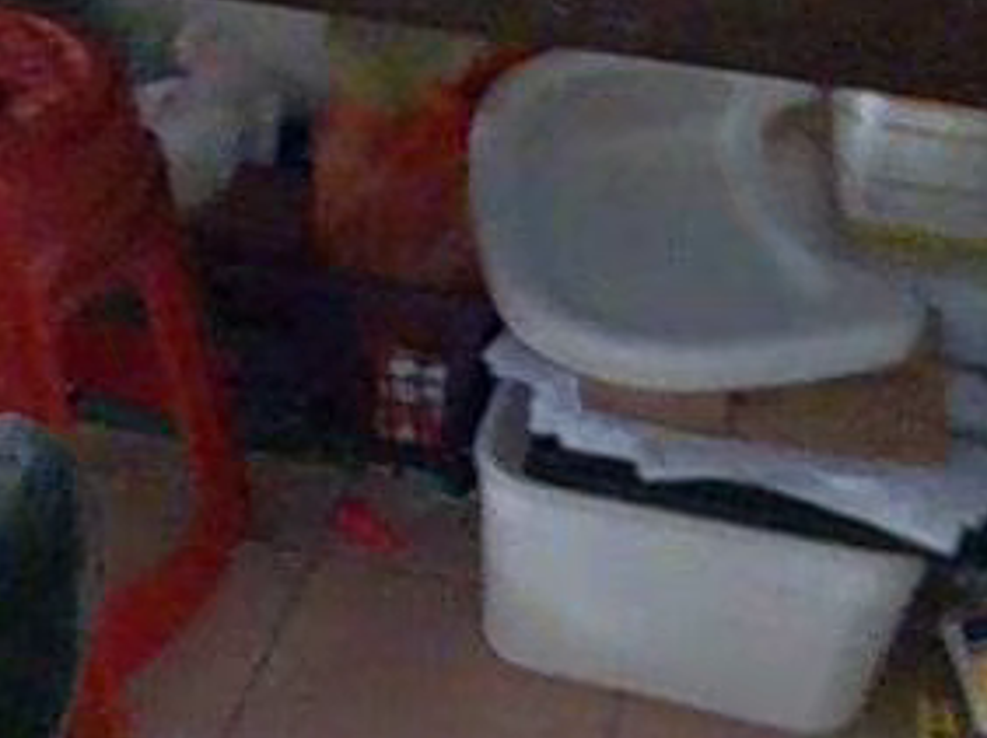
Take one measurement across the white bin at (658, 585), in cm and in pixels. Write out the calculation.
True size ≈ 30.1 cm
Edges: (483, 511), (870, 675)
Size in pixels = √((870 - 483)² + (675 - 511)²) = 420 px
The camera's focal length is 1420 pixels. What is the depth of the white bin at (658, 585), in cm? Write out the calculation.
Depth = focal length × true size / size in pixels = 1420 × 30.1 / 420 = 101.8 cm
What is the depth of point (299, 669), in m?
1.102
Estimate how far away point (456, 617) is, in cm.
114.9
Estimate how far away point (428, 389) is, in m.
1.229
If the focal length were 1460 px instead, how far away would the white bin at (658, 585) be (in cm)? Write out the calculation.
Depth = focal length × true size / size in pixels = 1460 × 30.1 / 420 = 104.6 cm
